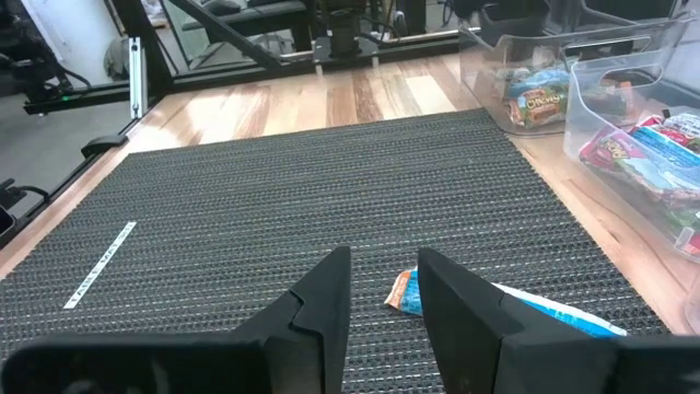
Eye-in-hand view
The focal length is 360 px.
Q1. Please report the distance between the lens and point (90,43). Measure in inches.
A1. 140.0 in

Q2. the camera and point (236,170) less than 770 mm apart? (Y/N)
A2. Y

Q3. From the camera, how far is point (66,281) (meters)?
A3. 0.297 m

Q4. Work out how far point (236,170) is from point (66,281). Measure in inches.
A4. 7.5 in

